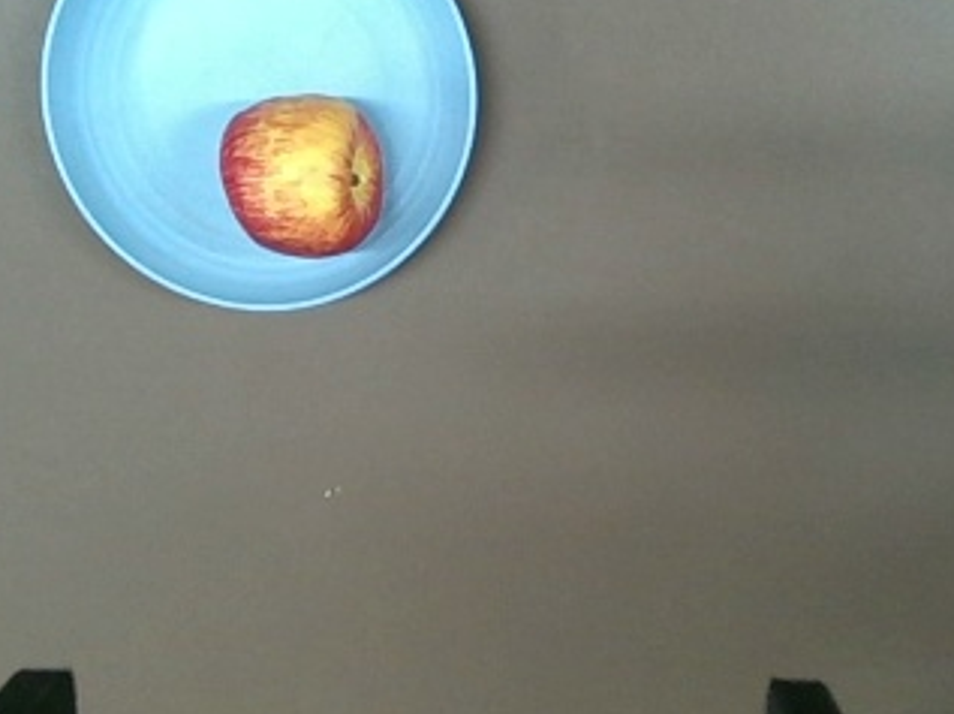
**Question:** Moving sideways at a steady speed, the apple would exit the picture quickest by heading which way, left or right?
**Answer:** left

**Question:** Someone directly behind the camera, looking where it looks, wants to face the apple. Should they turn right or left?
**Answer:** left

